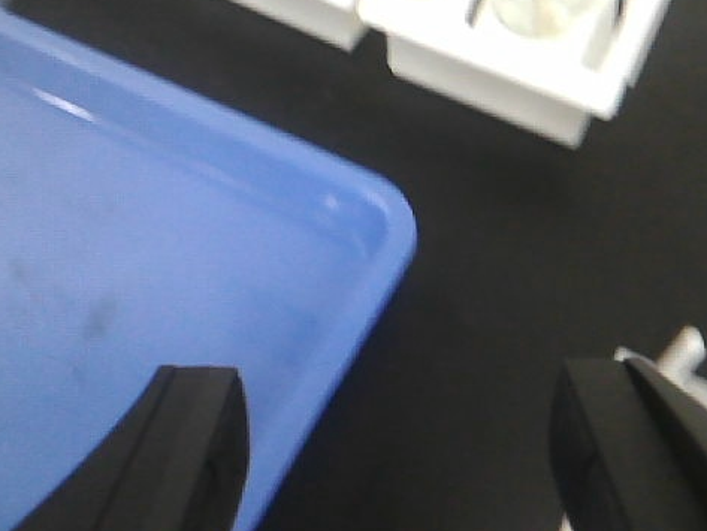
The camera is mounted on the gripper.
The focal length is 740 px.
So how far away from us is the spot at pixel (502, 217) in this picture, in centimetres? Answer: I'd estimate 41.2 centimetres.
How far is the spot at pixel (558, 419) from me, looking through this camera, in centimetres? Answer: I'd say 10.8 centimetres.
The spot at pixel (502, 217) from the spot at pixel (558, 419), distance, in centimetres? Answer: Estimated: 31.3 centimetres.
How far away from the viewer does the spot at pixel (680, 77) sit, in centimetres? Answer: Roughly 48.2 centimetres.
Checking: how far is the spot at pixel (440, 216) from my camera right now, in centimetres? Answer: 41.0 centimetres or so.
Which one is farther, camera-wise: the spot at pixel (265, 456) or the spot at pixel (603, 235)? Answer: My answer is the spot at pixel (603, 235).
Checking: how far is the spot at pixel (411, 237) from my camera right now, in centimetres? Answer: It's about 35.8 centimetres away.
